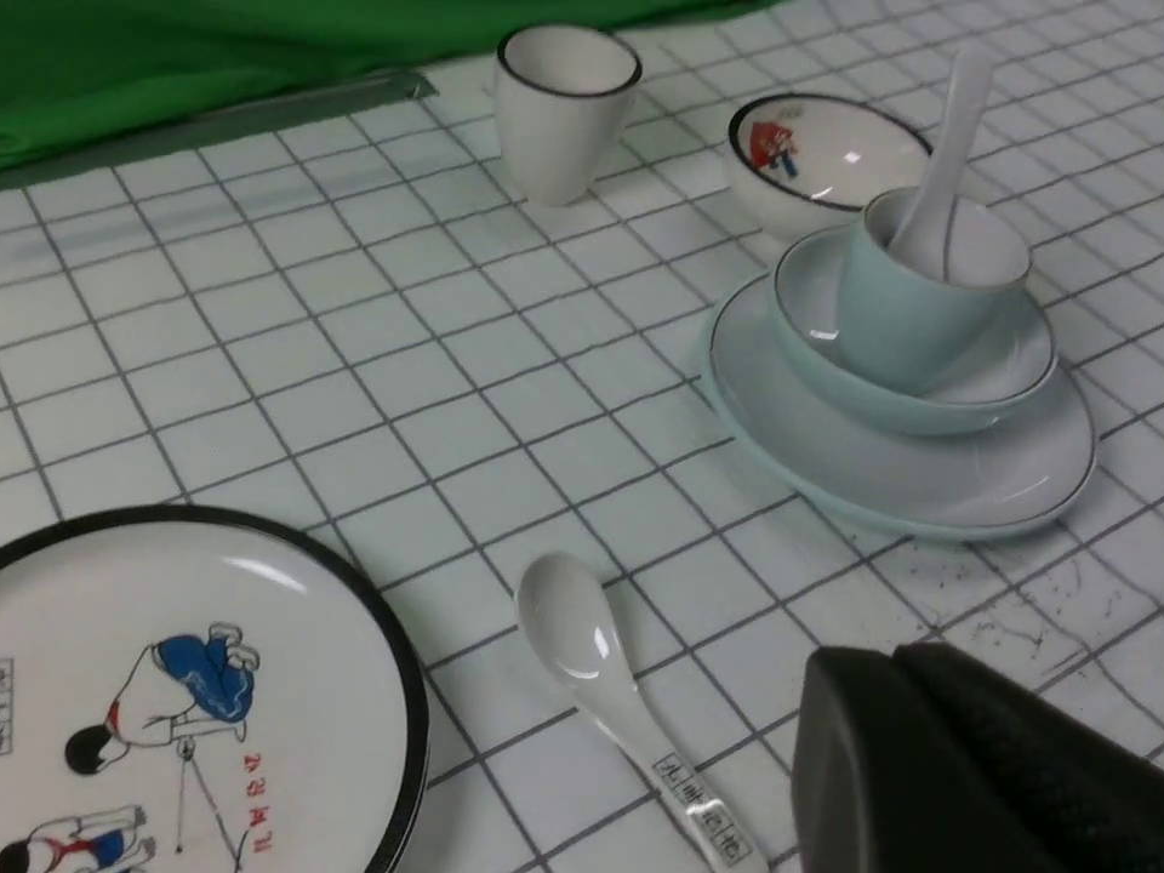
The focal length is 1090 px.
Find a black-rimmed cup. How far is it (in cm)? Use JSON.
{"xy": [566, 68], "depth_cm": 61.5}
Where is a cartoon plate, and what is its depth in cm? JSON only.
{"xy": [141, 695], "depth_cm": 38.0}
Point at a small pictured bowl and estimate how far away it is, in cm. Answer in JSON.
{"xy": [820, 153], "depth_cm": 63.2}
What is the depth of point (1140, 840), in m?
0.085
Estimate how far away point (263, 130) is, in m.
0.637
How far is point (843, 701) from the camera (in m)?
0.104
